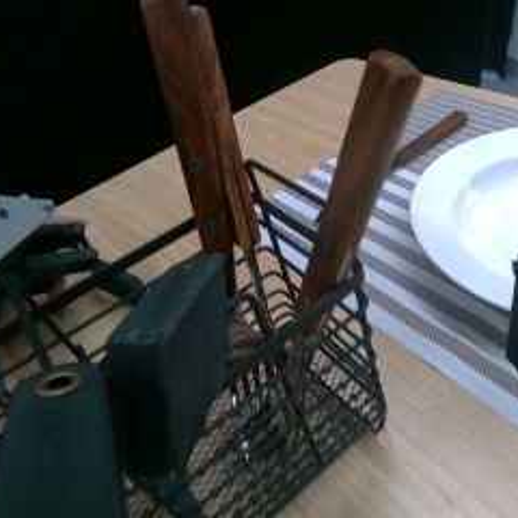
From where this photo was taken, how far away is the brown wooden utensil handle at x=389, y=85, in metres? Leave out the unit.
0.116
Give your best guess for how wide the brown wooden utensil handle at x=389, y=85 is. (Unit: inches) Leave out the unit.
0.6
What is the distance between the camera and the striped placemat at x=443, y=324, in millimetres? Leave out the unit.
298
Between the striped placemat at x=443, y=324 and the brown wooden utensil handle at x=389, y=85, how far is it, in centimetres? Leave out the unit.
20.9
